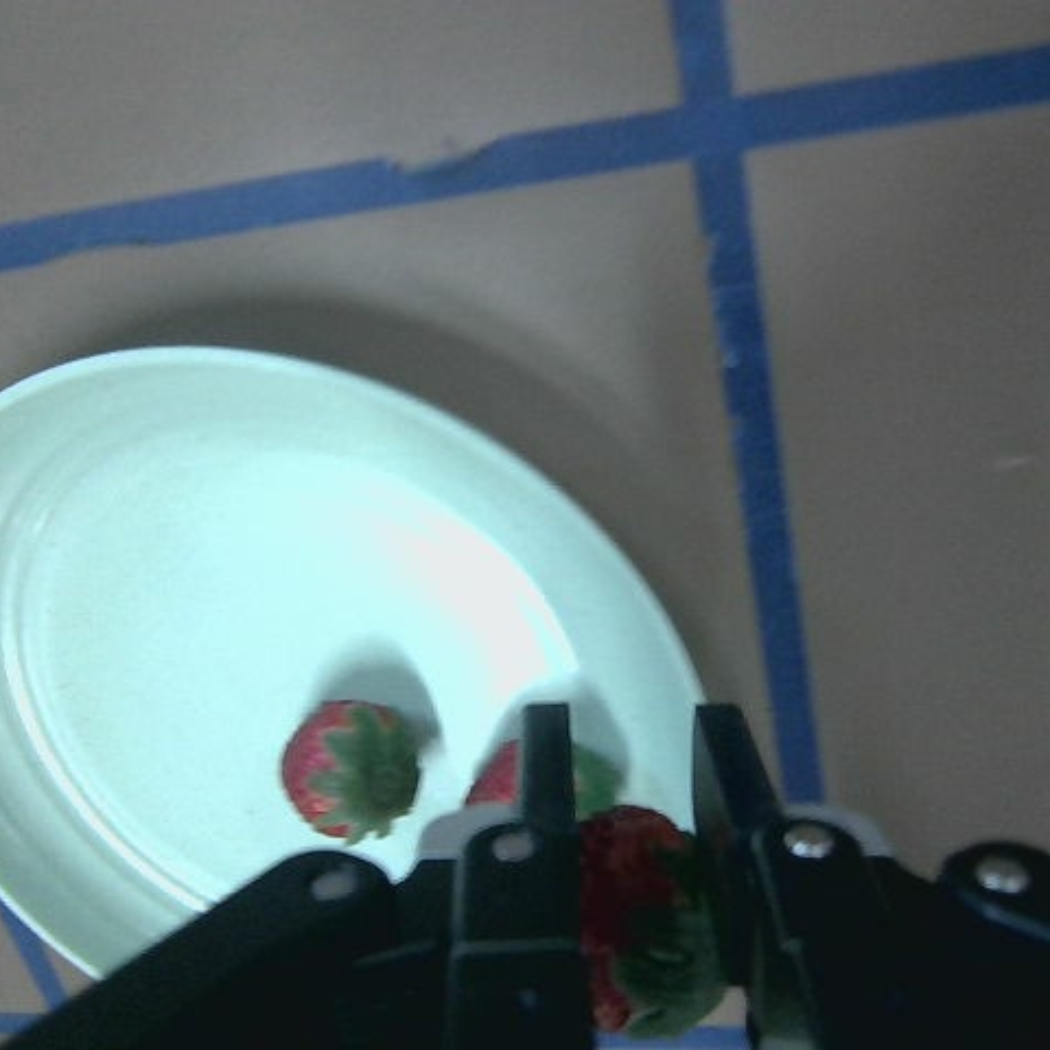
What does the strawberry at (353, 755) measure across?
1.2 inches.
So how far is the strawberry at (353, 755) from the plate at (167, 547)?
2.6 inches.
